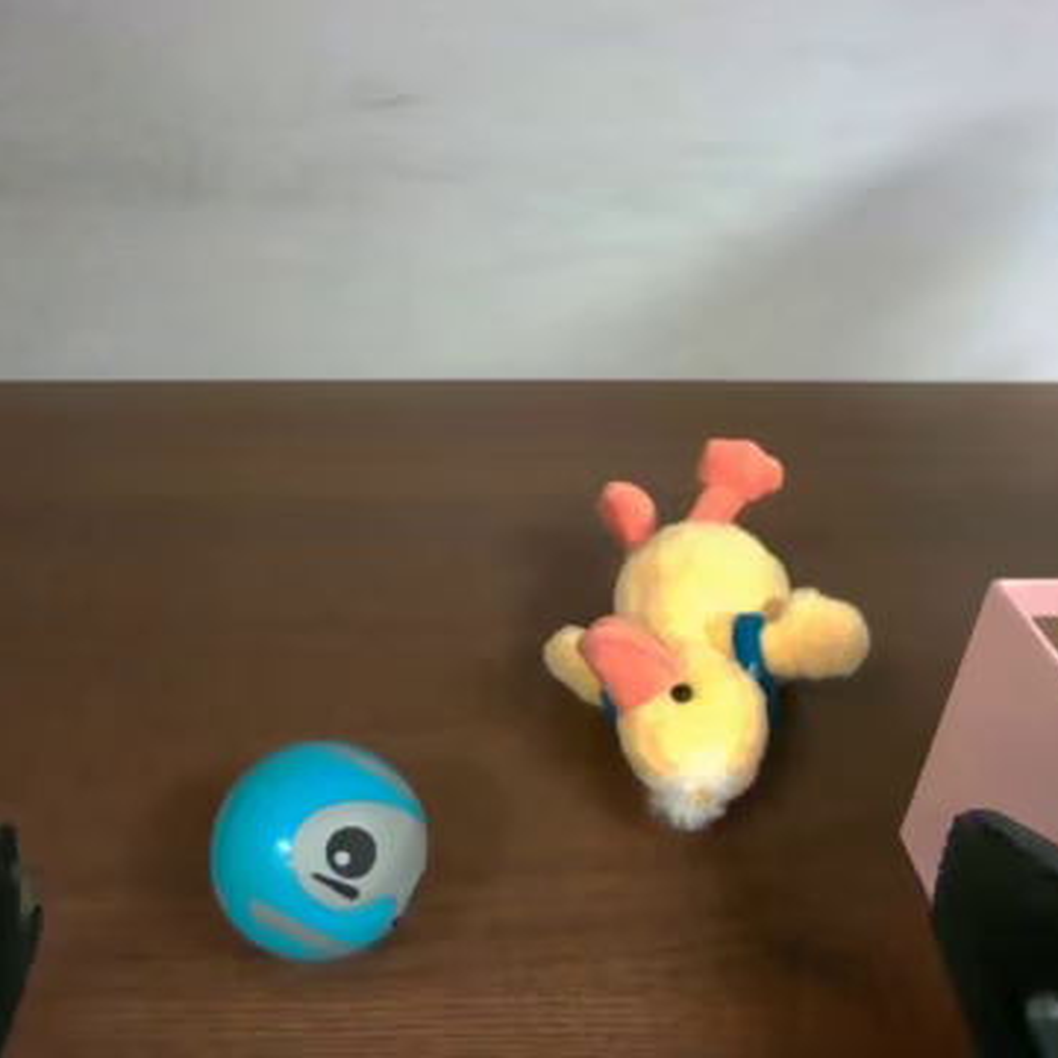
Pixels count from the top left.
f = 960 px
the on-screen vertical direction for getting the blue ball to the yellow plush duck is up
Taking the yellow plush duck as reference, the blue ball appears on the left side in the photo.
